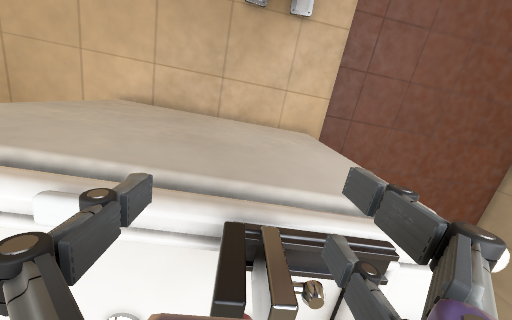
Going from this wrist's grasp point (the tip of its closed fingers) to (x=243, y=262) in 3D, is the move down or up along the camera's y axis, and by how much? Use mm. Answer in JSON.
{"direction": "down", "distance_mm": 55}

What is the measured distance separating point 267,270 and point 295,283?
42 mm

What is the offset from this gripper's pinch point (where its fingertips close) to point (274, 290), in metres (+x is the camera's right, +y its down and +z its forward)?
(0.019, 0.066, 0.005)

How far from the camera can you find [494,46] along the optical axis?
40.15 inches

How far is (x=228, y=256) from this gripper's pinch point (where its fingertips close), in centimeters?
6.1

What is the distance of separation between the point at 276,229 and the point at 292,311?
0.086m

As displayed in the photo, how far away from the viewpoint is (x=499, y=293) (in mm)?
1189

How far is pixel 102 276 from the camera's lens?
304 mm

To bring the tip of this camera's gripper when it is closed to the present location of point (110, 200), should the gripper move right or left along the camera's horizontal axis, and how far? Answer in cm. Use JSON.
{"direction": "left", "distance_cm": 6.4}

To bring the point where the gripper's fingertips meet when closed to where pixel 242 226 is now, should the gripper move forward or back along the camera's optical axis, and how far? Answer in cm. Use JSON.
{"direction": "forward", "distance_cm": 7.0}

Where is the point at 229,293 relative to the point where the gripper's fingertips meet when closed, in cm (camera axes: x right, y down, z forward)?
(-1.2, 6.2, -0.4)

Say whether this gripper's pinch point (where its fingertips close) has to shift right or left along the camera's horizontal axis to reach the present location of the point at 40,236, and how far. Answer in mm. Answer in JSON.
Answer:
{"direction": "left", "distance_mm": 68}

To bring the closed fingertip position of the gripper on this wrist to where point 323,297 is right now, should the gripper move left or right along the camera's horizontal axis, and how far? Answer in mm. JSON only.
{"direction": "right", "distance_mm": 65}

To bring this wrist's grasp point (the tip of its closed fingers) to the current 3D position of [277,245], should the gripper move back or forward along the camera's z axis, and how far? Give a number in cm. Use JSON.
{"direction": "forward", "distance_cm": 5.2}

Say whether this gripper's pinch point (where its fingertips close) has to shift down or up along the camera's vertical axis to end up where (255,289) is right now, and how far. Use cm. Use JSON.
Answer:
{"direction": "down", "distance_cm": 9.6}

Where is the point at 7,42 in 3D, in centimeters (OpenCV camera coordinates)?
(-108.9, -51.5, 90.0)

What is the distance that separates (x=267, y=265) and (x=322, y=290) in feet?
0.189

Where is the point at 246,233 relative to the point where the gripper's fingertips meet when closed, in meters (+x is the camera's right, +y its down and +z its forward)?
(-0.005, 0.051, 0.080)

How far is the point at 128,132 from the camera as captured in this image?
0.469m

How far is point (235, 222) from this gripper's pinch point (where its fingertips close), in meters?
0.085
